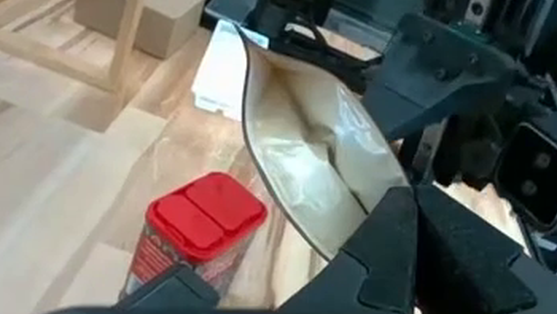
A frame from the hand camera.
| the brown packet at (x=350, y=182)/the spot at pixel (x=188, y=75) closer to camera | the brown packet at (x=350, y=182) |
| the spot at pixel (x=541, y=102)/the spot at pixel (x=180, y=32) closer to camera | the spot at pixel (x=541, y=102) |
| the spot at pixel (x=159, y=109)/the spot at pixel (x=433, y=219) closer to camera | the spot at pixel (x=433, y=219) |
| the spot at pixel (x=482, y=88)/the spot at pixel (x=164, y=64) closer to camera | the spot at pixel (x=482, y=88) |
